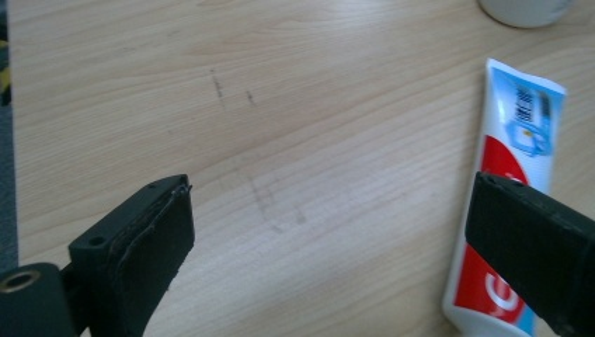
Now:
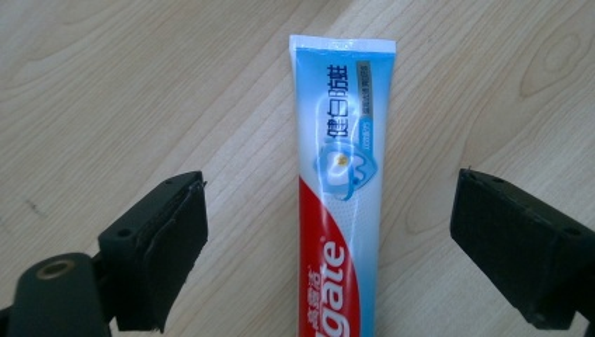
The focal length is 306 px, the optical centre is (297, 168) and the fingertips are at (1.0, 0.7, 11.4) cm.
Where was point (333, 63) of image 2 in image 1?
[520, 84]
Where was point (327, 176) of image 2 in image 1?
[515, 137]
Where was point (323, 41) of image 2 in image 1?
[513, 70]
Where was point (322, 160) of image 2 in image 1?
[511, 127]
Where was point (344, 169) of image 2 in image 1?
[529, 138]
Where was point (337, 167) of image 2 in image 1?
[523, 135]
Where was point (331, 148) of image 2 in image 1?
[519, 123]
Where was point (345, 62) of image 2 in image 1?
[528, 87]
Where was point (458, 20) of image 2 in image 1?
out of view
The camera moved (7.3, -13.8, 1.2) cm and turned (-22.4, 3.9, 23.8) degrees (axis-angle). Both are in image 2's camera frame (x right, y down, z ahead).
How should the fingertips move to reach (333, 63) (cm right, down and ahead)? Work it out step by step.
In image 1: (520, 84)
Lens distortion: small
Without the rotation = (520, 84) rotated by (22.4, -3.9, -23.8) degrees = (456, -167)
Shift in y = -167 - 63 = -230 px
Pixels from centre = -167 - 168 = -335 px
Depth = (focal length * move down - pixels from centre * move ahead) / shift = (306 * (-13.8) - (-335) * 1.2) / (-230) = (-4222.8 - (-402)) / (-230) = -3820.8 / (-230) = 16.6 cm
Right of the camera = (x - centre x) * depth / focal length = (333 - 297) * 16.6 / 306 = 2.0 cm
Down from the camera = (y - centre y) * depth / focal length = (63 - 168) * 16.6 / 306 = -5.7 cm
Offset = (right, down, depth) - fingertips = (2.0, -5.7, 16.6) - (1.0, 0.7, 11.4) = (1.0, -6.4, 5.2) cm
Would closing now pinch that exact spot? no
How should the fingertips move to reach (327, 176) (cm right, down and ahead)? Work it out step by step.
In image 1: (515, 137)
Lens distortion: small
Without the rotation = (515, 137) rotated by (22.4, -3.9, -23.8) degrees = (461, -88)
Shift in y = -88 - 176 = -264 px
Pixels from centre = -88 - 168 = -256 px
Depth = (focal length * move down - pixels from centre * move ahead) / shift = (306 * (-13.8) - (-256) * 1.2) / (-264) = (-4222.8 - (-307.2)) / (-264) = -3915.6 / (-264) = 14.8 cm
Right of the camera = (x - centre x) * depth / focal length = (327 - 297) * 14.8 / 306 = 1.5 cm
Down from the camera = (y - centre y) * depth / focal length = (176 - 168) * 14.8 / 306 = 0.4 cm
Offset = (right, down, depth) - fingertips = (1.5, 0.4, 14.8) - (1.0, 0.7, 11.4) = (0.5, -0.3, 3.4) cm
Would closing now pinch that exact spot? no
